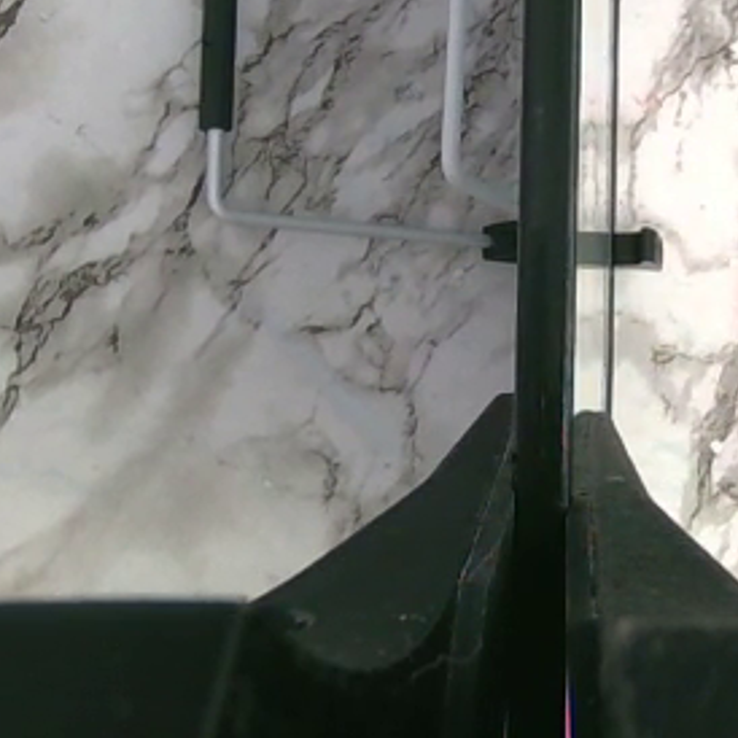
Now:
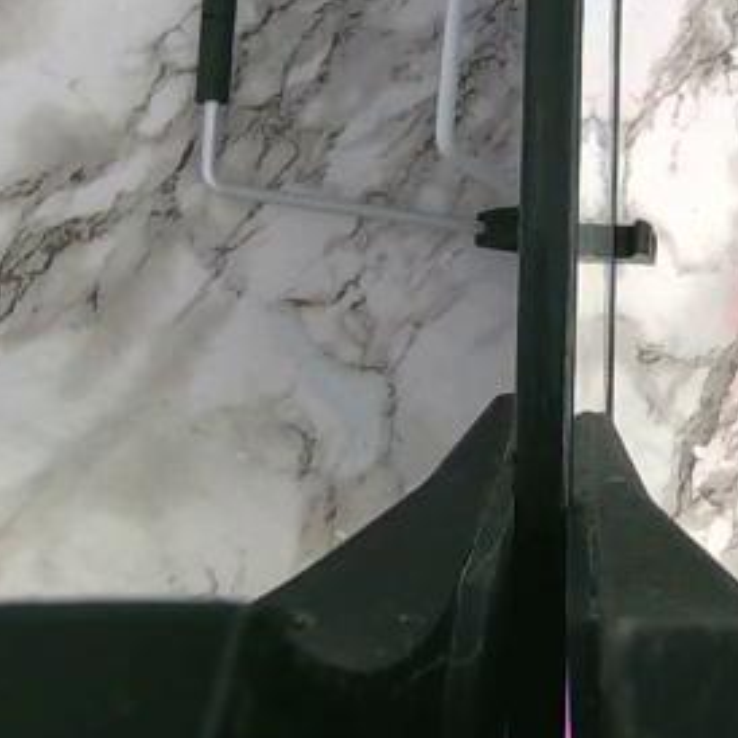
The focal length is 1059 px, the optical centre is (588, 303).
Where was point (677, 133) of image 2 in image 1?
[681, 132]
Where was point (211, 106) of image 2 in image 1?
[215, 134]
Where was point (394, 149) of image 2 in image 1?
[401, 170]
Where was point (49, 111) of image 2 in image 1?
[59, 158]
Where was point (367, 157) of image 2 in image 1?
[375, 180]
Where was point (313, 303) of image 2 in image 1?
[330, 329]
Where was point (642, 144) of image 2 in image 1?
[646, 145]
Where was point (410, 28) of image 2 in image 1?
[410, 47]
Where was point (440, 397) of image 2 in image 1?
[459, 412]
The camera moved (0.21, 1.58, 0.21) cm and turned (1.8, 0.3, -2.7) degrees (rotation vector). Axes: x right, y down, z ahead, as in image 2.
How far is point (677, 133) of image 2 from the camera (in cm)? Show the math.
Match in image 1: (681, 132)
Lens distortion: small
Without the rotation = (681, 132) rotated by (-1.8, -0.3, 2.7) degrees = (682, 170)
Parallax in y = 170 - 133 = 37 px
Pixels from centre = 170 - 303 = -133 px
Depth = (focal length * move down - pixels from centre * move ahead) / parallax = (1059 * 1.58 - (-133) * 0.21) / 37 = (1673.22 - (-27.93)) / 37 = 1701.15 / 37 = 46.0 cm
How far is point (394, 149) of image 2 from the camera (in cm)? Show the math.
Match in image 1: (401, 170)
Lens distortion: small
Without the rotation = (401, 170) rotated by (-1.8, -0.3, 2.7) degrees = (402, 195)
Parallax in y = 195 - 149 = 46 px
Pixels from centre = 195 - 303 = -108 px
Depth = (focal length * move down - pixels from centre * move ahead) / parallax = (1059 * 1.58 - (-108) * 0.21) / 46 = (1673.22 - (-22.68)) / 46 = 1695.9 / 46 = 36.9 cm
